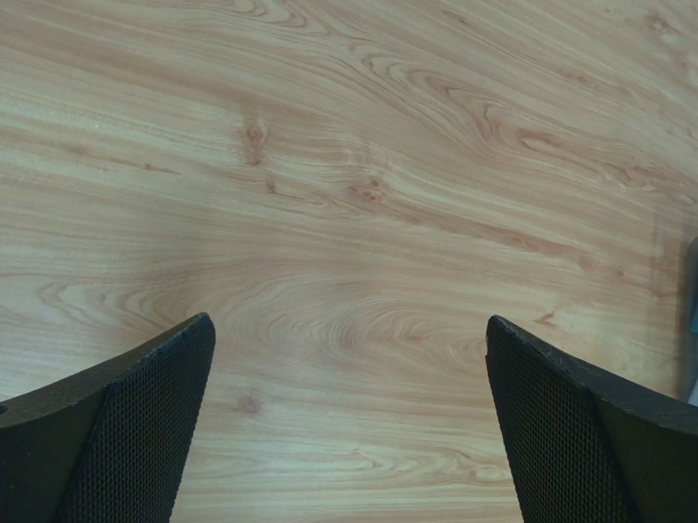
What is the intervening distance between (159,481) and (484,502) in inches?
12.85

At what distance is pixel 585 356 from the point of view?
42.4cm

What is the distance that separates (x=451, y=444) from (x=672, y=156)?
0.406 m

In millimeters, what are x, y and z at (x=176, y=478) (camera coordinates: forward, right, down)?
(118, -44, 55)

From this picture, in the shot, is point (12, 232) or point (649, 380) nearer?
point (12, 232)

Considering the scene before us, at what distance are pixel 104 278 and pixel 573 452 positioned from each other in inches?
10.11

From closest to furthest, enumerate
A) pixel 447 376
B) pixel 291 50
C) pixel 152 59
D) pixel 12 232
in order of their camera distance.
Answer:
pixel 12 232 → pixel 152 59 → pixel 291 50 → pixel 447 376

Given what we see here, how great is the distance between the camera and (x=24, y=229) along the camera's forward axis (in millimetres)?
254

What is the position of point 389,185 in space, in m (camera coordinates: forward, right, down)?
(0.354, 0.030, -0.057)

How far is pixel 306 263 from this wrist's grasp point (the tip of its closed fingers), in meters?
0.175

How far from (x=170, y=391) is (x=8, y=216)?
0.669 feet

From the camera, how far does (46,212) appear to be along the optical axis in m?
0.259

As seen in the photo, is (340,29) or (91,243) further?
(340,29)

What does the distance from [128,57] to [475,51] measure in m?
0.275

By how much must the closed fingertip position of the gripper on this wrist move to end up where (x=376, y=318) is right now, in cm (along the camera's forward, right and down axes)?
(19.0, 2.0, 2.1)

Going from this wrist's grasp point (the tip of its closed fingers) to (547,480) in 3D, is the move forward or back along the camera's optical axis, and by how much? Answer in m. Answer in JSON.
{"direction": "back", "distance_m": 0.047}

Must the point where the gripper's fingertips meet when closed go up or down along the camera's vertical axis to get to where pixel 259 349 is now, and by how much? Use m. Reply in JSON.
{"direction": "down", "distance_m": 0.036}

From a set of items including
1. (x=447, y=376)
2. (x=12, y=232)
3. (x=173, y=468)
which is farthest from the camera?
(x=447, y=376)

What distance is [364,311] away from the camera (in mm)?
336

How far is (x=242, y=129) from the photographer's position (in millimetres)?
311

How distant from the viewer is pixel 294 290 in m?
0.315

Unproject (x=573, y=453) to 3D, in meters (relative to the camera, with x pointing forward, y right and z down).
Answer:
(0.090, 0.043, 0.037)

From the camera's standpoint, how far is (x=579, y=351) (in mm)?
422

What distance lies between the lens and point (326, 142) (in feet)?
1.100

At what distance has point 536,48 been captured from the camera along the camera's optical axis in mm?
435

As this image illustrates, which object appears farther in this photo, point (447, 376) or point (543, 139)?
point (543, 139)

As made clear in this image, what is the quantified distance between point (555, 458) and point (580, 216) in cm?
39.2
